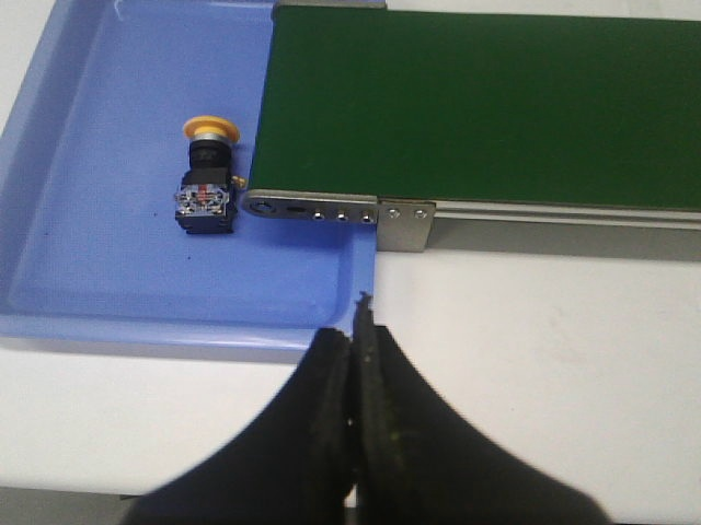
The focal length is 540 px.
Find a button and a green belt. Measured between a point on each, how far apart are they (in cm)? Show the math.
Button: pixel (206, 178), depth ~ 36.1 cm
Green belt: pixel (482, 109), depth ~ 33.2 cm
Difference across the image ~ 18.1 cm
Depth difference = 36.1 - 33.2 = 2.9 cm
Distance = sqrt(difference across the image**2 + depth difference**2) = sqrt(18.1**2 + 2.9**2) = 18.3 cm
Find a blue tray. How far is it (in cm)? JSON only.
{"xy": [66, 164], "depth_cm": 39.7}
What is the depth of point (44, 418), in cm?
32.1
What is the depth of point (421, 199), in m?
0.308
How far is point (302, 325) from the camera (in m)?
0.342
